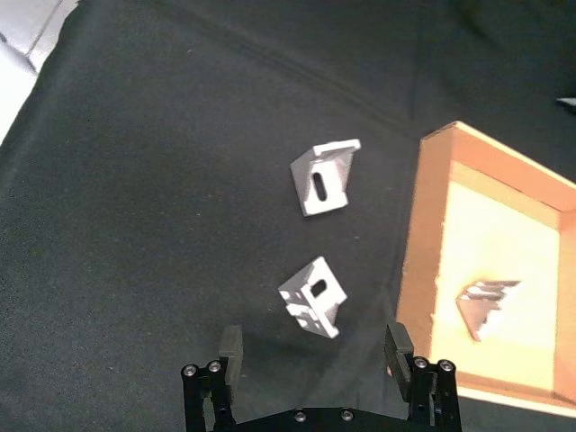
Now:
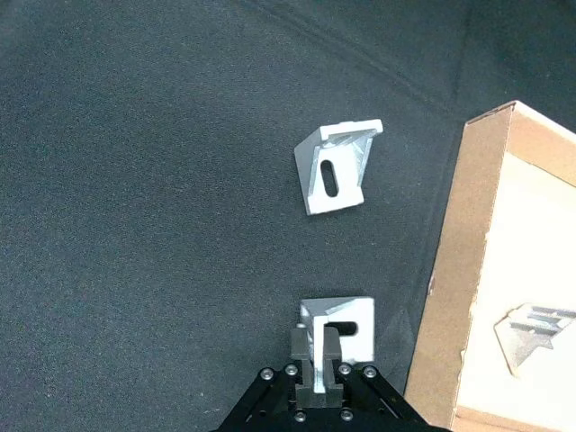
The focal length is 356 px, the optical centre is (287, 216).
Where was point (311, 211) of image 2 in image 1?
[307, 212]
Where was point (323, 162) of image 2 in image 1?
[314, 174]
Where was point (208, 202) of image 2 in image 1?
[227, 209]
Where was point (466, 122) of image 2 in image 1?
[422, 139]
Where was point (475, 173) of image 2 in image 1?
[432, 177]
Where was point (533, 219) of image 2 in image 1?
[480, 213]
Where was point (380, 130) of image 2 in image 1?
[358, 147]
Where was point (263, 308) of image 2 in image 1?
[274, 291]
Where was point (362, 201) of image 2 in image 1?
[346, 203]
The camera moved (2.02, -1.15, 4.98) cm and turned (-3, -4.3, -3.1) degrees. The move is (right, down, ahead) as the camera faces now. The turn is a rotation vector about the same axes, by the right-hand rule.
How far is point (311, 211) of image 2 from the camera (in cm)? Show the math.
Match in image 1: (307, 212)
Lens distortion: small
Without the rotation = (307, 212) rotated by (3, 4.3, 3.1) degrees = (335, 195)
Shift in x = 335 - 311 = 24 px
Pixels from centre = 335 - 287 = 48 px
Depth = (focal length · move right - pixels from centre · move ahead) / shift = (356 · 2.02 - 48 · 4.98) / 24 = (719.12 - 239.04) / 24 = 480.08 / 24 = 20.0 cm
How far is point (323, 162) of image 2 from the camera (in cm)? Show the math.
Match in image 1: (314, 174)
Lens distortion: small
Without the rotation = (314, 174) rotated by (3, 4.3, 3.1) degrees = (344, 157)
Shift in x = 344 - 323 = 21 px
Pixels from centre = 344 - 287 = 57 px
Depth = (focal length · move right - pixels from centre · move ahead) / shift = (356 · 2.02 - 57 · 4.98) / 21 = (719.12 - 283.86) / 21 = 435.26 / 21 = 20.7 cm
